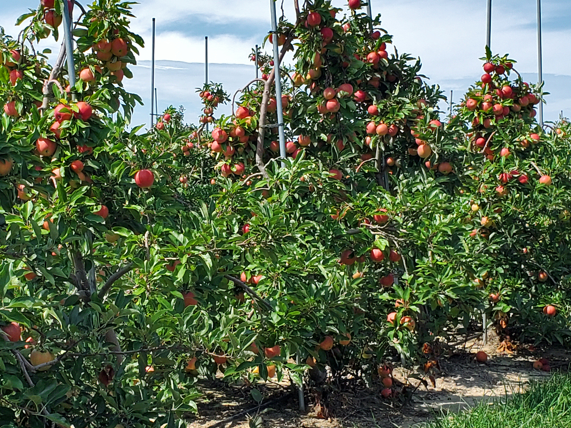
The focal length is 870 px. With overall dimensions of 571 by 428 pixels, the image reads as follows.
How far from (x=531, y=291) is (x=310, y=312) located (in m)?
2.88

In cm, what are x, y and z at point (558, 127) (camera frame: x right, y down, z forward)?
(279, -89, 905)

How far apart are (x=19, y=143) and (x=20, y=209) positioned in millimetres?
837

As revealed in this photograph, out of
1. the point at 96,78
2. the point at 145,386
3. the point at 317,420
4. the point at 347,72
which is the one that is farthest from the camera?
the point at 347,72

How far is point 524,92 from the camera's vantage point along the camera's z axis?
22.7ft

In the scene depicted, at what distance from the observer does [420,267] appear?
200 inches

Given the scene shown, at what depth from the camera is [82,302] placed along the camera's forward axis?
134 inches

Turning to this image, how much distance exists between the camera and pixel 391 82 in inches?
251

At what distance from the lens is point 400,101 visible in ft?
20.0

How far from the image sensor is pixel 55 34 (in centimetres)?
439

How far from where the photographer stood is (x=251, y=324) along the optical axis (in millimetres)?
4130

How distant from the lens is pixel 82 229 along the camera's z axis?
378cm

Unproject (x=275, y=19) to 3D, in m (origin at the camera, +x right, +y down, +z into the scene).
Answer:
(-0.07, -1.28, 5.71)

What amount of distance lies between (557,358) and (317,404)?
260cm

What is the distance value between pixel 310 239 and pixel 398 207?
74 cm

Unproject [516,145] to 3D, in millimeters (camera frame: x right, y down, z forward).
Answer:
(1731, -514, 6633)

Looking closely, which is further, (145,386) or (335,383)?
(335,383)

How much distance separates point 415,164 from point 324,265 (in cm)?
213

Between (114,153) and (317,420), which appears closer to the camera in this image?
(114,153)

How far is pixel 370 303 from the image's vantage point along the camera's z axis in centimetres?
513

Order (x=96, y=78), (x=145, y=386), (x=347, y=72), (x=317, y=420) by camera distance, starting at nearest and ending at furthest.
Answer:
(x=145, y=386) < (x=96, y=78) < (x=317, y=420) < (x=347, y=72)

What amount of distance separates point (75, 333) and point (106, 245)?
92cm

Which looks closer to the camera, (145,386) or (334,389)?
(145,386)
